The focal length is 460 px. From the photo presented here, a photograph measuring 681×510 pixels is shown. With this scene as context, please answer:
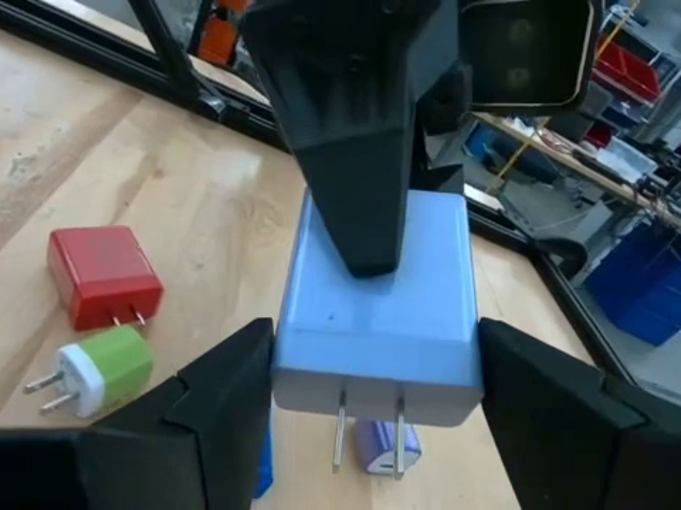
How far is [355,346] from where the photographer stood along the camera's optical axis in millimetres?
97

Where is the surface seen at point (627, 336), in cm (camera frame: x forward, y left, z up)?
(300.9, -186.3, -53.0)

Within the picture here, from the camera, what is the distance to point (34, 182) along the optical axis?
313mm

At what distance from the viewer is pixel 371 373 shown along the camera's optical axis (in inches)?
3.68

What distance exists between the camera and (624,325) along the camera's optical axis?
3014 mm

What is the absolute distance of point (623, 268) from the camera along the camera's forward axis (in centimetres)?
303.9

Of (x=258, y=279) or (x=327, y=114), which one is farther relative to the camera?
(x=258, y=279)

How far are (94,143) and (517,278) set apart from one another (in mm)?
492

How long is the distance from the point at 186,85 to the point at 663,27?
19.403 ft

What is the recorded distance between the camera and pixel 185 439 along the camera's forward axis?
56 millimetres

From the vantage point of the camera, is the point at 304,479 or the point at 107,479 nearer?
the point at 107,479

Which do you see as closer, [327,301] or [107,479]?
[107,479]

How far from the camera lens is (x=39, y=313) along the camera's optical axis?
239mm

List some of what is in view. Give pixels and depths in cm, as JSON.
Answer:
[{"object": "red plug block", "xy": [101, 276], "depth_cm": 24.3}, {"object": "green plug", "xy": [105, 366], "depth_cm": 20.5}, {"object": "pale blue charger", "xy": [382, 303], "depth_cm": 10.4}, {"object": "small purple plug", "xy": [379, 445], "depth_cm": 25.2}]

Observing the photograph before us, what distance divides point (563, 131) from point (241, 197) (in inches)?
121.72

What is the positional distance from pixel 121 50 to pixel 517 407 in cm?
57.3

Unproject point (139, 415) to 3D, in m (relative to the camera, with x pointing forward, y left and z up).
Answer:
(0.060, 0.027, -0.021)

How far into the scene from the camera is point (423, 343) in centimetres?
9.8
